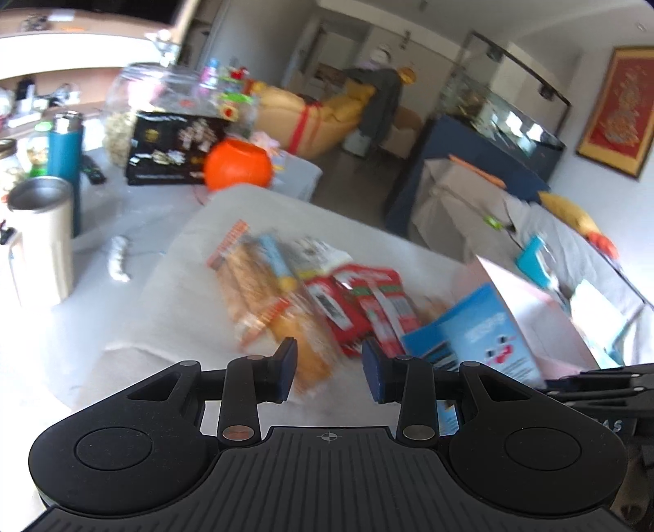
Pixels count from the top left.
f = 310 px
The depth at the orange pumpkin-shaped bowl near x=238, y=164 is 57.2 cm.
Measured point to point, the black printed box near x=168, y=152 and the open pink box near x=544, y=323 are 81.0 cm apart.
From the viewpoint of this photo, the white cloth near x=184, y=287 is 23.8 cm away.
The depth of the open pink box near x=544, y=323 is 42.7 cm.
The image puts the black printed box near x=168, y=152 at a depth of 56.2 cm.
From the viewpoint of this photo, pixel x=182, y=377 is 8.1 cm away.
